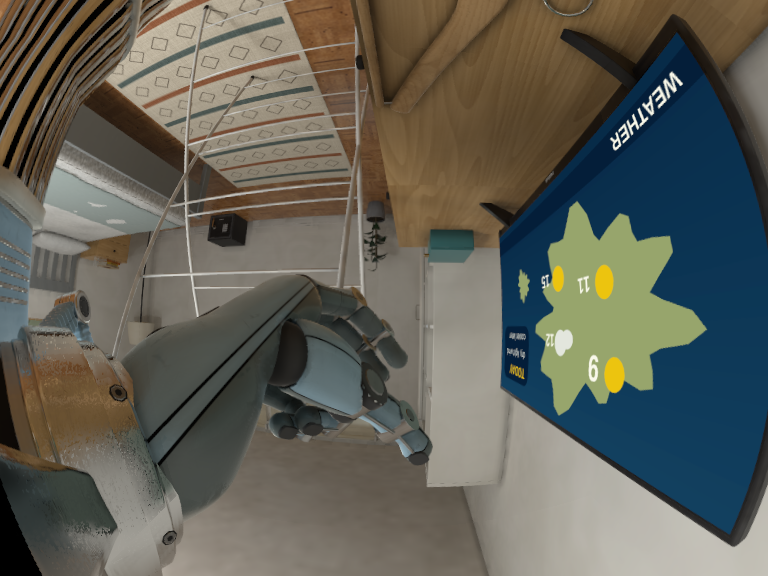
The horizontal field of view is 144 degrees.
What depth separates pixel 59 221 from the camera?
4.583 feet

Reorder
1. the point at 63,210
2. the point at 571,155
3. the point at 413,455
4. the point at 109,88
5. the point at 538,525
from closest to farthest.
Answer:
the point at 413,455
the point at 571,155
the point at 538,525
the point at 109,88
the point at 63,210

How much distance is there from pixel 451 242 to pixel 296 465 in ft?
7.80

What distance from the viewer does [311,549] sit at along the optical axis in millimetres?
1209

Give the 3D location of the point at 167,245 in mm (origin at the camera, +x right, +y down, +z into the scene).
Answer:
(-2971, -583, 3451)

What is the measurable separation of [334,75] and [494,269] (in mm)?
1186

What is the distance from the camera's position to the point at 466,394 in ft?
3.92

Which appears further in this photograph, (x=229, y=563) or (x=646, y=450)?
(x=229, y=563)

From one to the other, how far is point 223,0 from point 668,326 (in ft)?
4.94

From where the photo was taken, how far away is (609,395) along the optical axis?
0.927 ft

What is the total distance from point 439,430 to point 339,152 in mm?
1801

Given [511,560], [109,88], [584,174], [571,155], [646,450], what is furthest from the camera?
[109,88]

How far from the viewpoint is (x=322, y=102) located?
141.9 centimetres

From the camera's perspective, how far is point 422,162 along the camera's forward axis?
0.55 metres

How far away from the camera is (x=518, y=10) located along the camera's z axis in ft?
0.65

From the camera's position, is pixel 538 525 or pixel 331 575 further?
pixel 331 575

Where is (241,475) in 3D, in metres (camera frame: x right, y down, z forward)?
(-1.143, 1.504, 1.954)

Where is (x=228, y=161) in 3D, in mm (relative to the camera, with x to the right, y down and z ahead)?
(-1164, -947, 1956)

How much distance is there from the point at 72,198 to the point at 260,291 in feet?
7.11

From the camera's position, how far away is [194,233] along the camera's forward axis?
134.27 inches

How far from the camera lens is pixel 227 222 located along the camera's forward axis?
3.03 meters

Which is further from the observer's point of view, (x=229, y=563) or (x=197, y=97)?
(x=197, y=97)

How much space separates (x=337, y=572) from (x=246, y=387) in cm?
170.3
